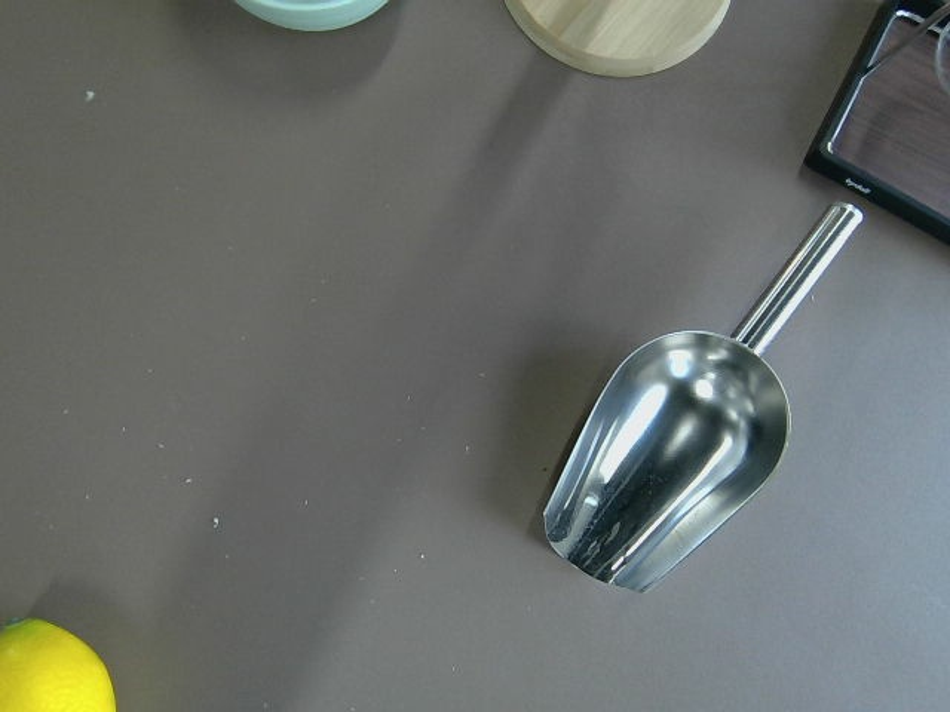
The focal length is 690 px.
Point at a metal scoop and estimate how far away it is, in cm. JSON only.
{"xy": [685, 433], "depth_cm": 37.8}
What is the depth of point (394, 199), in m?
0.40
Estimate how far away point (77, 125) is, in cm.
39.6
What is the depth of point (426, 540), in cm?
37.9
